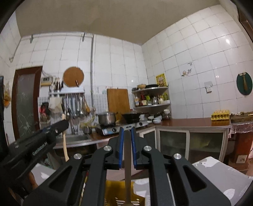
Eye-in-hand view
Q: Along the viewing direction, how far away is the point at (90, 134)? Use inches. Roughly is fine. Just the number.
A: 49
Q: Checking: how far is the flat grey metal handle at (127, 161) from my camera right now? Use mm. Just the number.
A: 103
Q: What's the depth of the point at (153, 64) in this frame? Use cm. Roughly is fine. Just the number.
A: 210
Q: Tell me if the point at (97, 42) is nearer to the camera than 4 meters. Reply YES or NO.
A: YES
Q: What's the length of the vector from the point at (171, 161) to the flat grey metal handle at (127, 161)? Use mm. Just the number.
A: 57
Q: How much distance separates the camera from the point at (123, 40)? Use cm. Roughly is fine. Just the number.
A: 204
